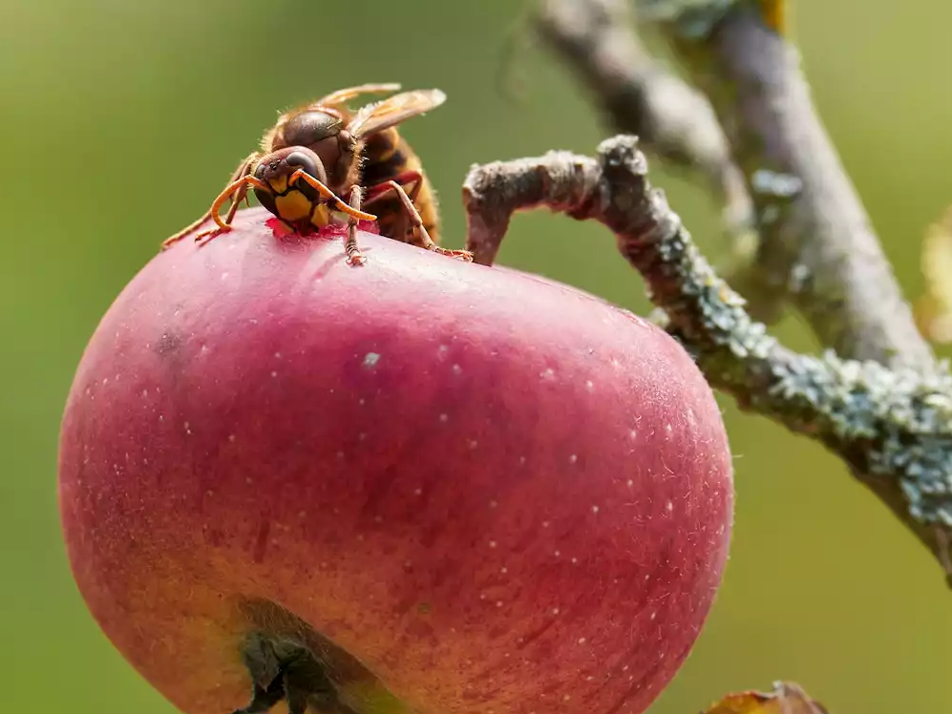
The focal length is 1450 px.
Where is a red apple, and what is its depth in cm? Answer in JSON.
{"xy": [392, 504], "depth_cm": 13.9}
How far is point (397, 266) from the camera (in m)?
0.14
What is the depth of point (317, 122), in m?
0.16
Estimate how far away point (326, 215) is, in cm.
15.1
